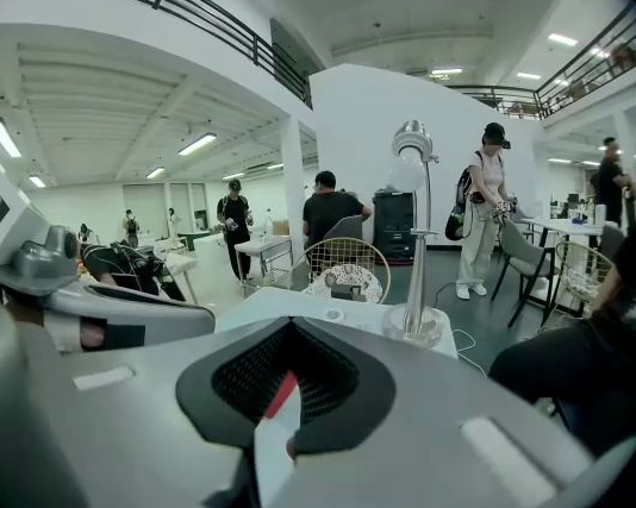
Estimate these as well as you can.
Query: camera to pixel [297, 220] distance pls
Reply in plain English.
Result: From the look of it, pixel [297, 220] is 2.65 meters from the camera.
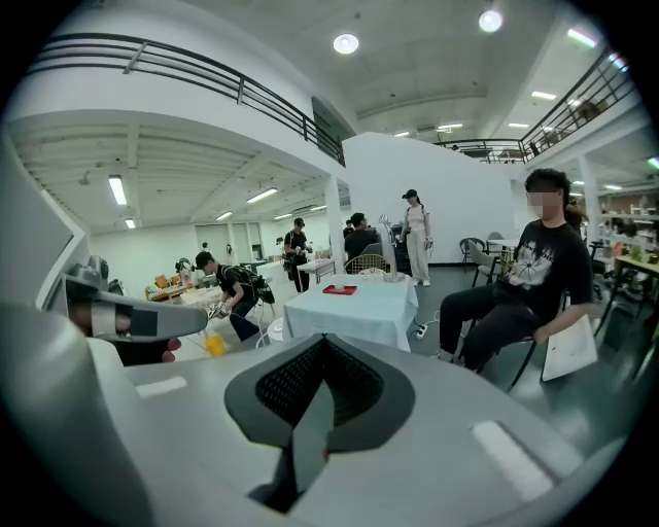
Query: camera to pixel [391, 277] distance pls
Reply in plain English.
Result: From the look of it, pixel [391, 277] is 0.99 meters from the camera.
